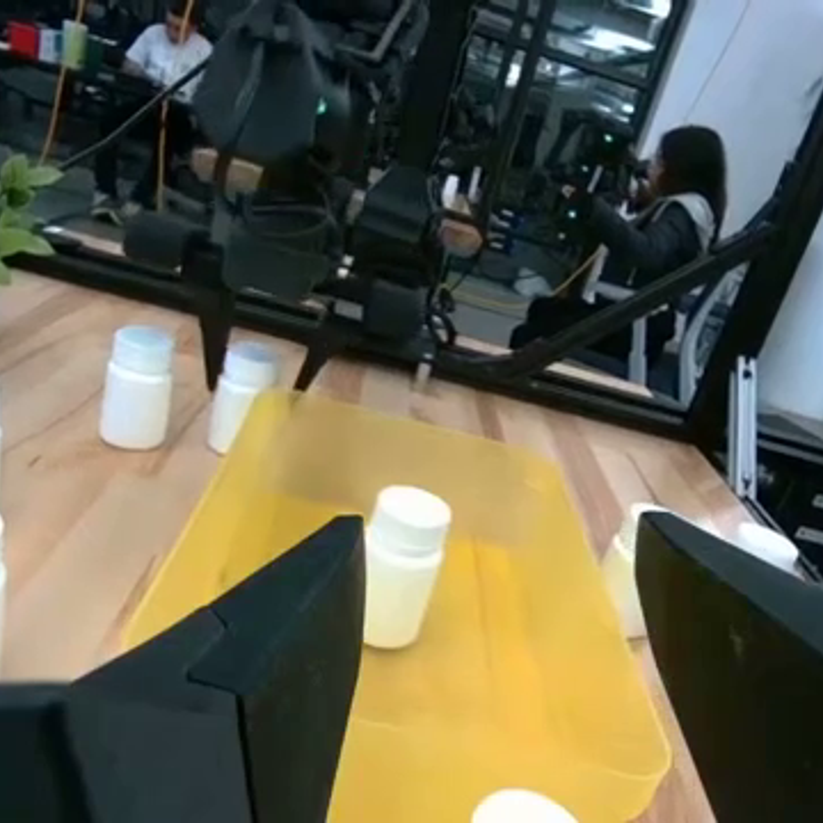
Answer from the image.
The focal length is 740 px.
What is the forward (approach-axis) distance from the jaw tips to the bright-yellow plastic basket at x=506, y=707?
18.1 cm or so.
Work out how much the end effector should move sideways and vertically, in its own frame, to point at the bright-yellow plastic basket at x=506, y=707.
It's 1.9 cm right and 18.9 cm down.
